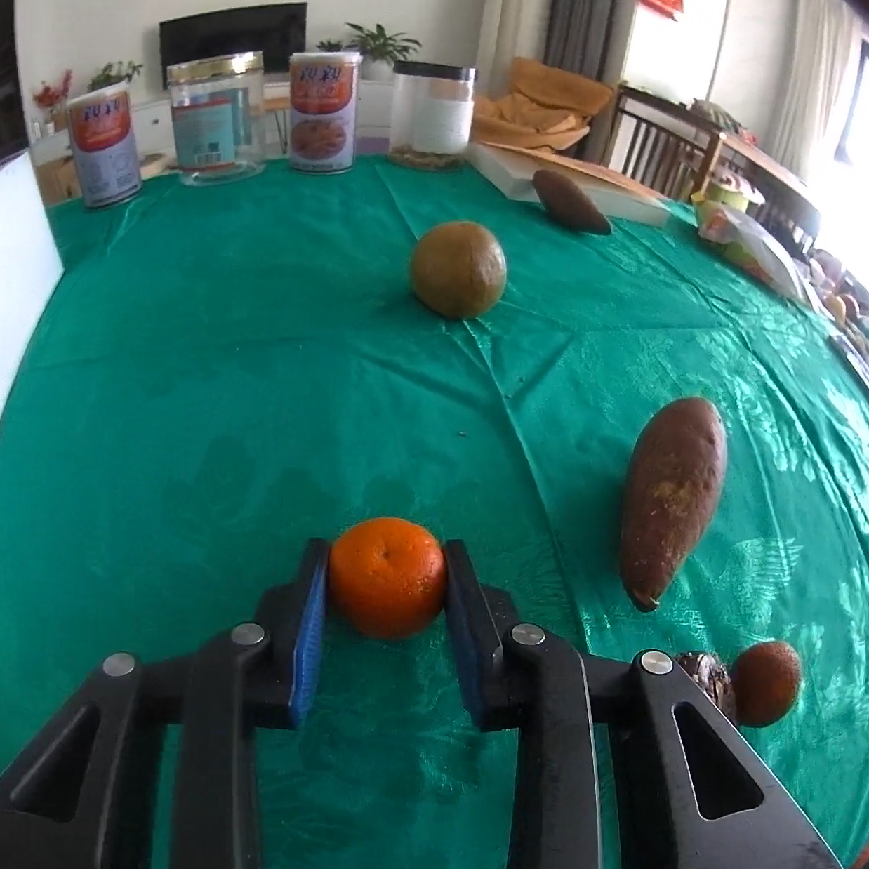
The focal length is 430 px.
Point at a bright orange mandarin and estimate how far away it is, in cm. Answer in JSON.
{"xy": [387, 577], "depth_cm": 10.4}
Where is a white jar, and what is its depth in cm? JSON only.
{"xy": [435, 110], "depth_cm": 32.4}
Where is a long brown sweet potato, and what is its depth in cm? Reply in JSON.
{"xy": [674, 500], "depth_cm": 11.6}
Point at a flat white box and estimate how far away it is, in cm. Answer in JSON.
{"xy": [586, 180], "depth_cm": 33.6}
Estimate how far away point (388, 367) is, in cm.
18.5
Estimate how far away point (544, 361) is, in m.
0.20
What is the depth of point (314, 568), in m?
0.10
